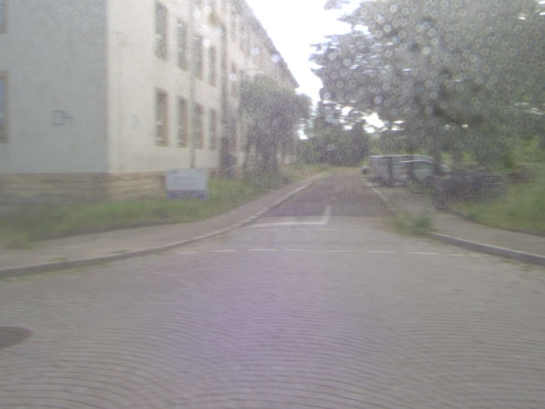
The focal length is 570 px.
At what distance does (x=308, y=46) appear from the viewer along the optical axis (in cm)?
2545

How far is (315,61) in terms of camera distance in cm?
2770

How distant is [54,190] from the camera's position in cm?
1850

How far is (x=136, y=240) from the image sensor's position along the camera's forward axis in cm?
1159

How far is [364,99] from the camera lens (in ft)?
80.1

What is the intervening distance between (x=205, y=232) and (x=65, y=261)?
407 cm

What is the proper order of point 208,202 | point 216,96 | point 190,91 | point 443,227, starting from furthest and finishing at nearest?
point 216,96 → point 190,91 → point 208,202 → point 443,227

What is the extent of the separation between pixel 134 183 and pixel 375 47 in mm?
13255

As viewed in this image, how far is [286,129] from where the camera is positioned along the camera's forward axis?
120 feet

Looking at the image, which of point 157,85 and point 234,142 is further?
point 234,142

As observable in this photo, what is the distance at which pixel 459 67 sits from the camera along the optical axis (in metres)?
23.9

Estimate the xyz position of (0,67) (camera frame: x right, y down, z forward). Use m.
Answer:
(-8.96, -4.32, 18.55)

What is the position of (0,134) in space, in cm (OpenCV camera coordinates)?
(-903, -226, 1887)

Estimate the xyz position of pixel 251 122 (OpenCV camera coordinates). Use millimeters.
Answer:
(-1451, -5496, 39227)

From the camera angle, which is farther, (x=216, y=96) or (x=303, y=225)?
(x=216, y=96)

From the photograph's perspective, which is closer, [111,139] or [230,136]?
[111,139]

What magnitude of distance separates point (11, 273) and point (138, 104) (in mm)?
12975

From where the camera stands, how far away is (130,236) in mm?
12287

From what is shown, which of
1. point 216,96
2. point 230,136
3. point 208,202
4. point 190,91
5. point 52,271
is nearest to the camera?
point 52,271

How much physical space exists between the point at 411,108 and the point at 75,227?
53.3ft

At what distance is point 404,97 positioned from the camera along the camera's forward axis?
25924mm

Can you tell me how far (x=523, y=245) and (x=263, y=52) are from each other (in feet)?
140

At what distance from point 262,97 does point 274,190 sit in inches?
356
